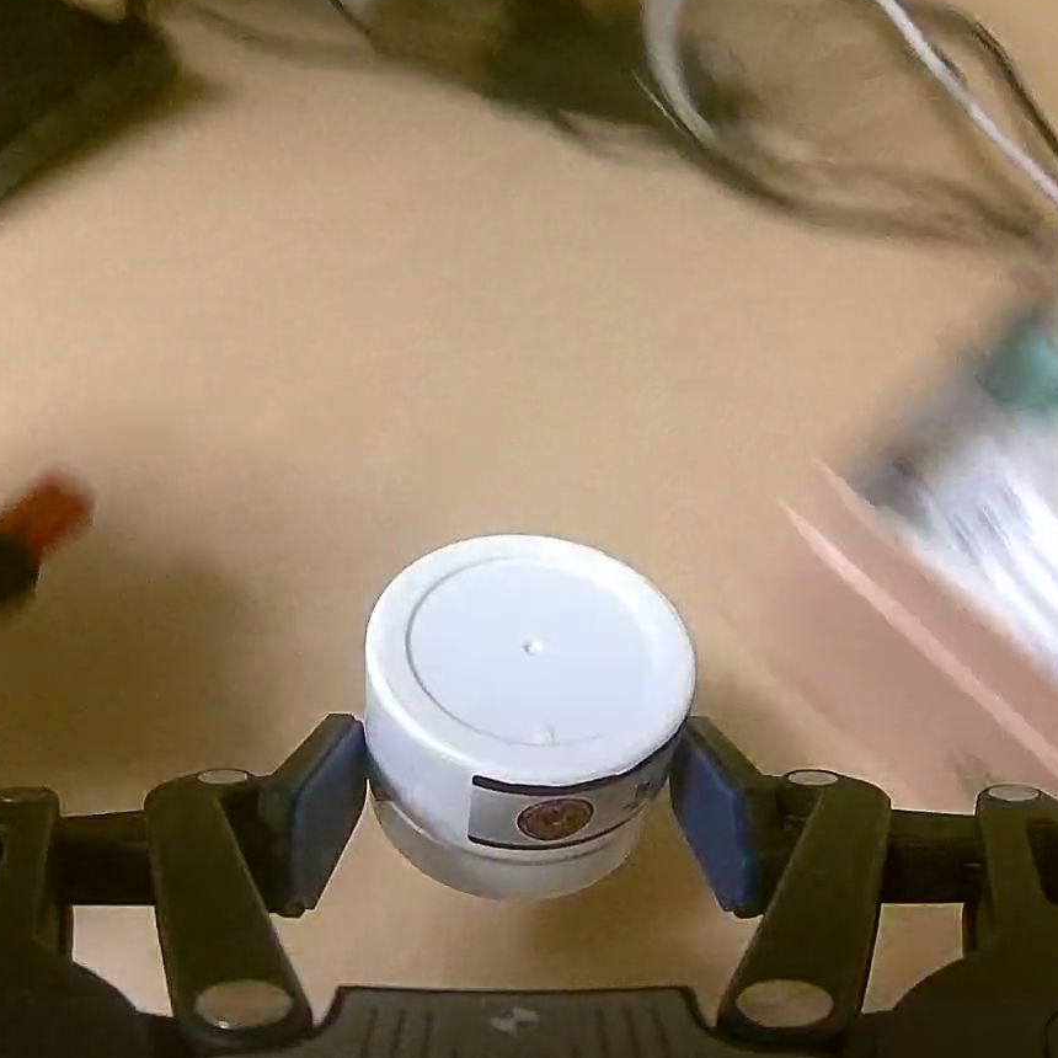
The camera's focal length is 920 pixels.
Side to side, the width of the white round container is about 4.4 centimetres.
